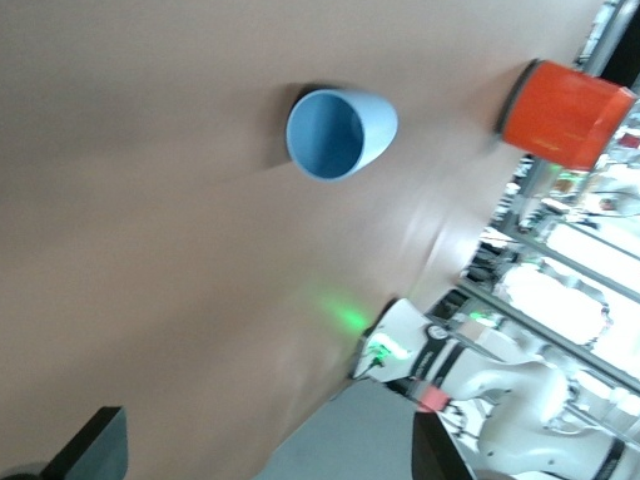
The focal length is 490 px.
Please work out how wide the orange can is. I need it in mm. Just the number.
201
